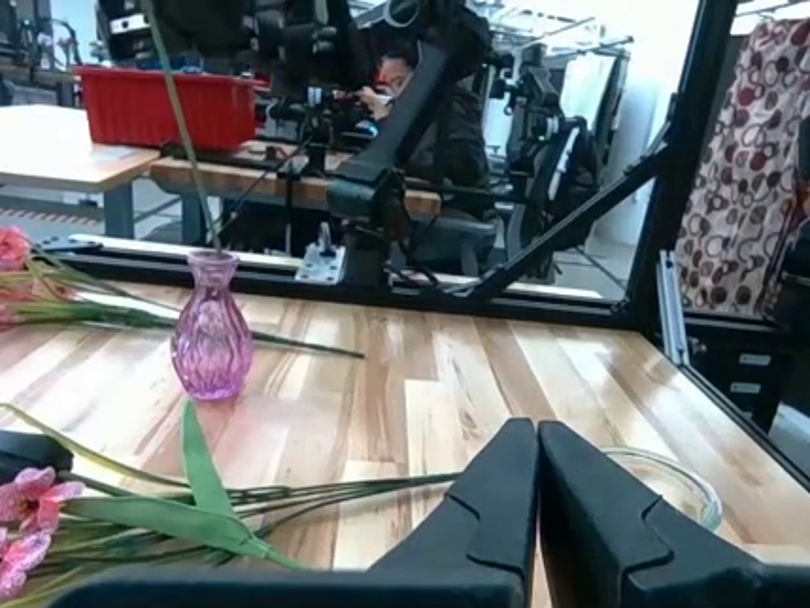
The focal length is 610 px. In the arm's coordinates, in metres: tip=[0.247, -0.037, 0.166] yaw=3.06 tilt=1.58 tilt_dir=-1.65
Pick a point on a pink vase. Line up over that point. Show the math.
Pink vase: at (212, 331)
Spot straight below the gripper: below the image
Error right in the image ≈ -0.207 m
Error up in the image ≈ 0.342 m
Image right, in the arm's axes = (cos(yaw), sin(yaw)) = (cos(3.06), sin(3.06)) = (-0.997, 0.082)
Image up, in the arm's axes = (-sin(yaw), cos(yaw)) = (-0.082, -0.997)
Move = error right · image right + error up · image up = -0.207 · (-0.997, 0.082) + 0.342 · (-0.082, -0.997) = (0.178, -0.358) m
Goal = tip + move = (0.247, -0.037) + (0.178, -0.358) = (0.425, -0.395) m
Distance to move = √(0.178² + (-0.358)²) = 0.400 m
Lined up before moving (within 0.02 m)? 0.400 ≥ 0.02, so no
